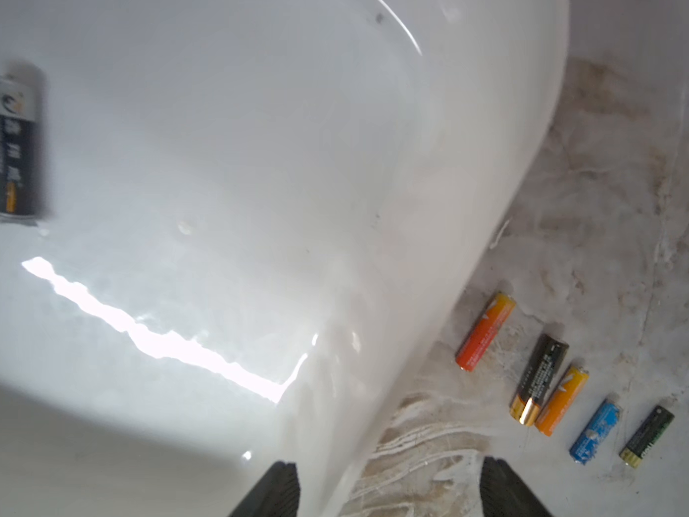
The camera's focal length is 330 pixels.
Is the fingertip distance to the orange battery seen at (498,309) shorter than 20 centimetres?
yes
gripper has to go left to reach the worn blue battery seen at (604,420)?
no
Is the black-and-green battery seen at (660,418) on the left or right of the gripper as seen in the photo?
My answer: right.
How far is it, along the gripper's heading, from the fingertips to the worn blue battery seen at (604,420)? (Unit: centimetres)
About 9.2 centimetres, forward only.
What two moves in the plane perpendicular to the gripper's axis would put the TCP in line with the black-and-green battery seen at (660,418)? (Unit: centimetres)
It's 17.9 centimetres right and 8.5 centimetres down.
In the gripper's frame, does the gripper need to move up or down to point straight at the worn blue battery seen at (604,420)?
You'd move down.
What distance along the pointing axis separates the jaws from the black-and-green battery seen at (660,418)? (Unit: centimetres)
10.2 centimetres in the pointing direction.
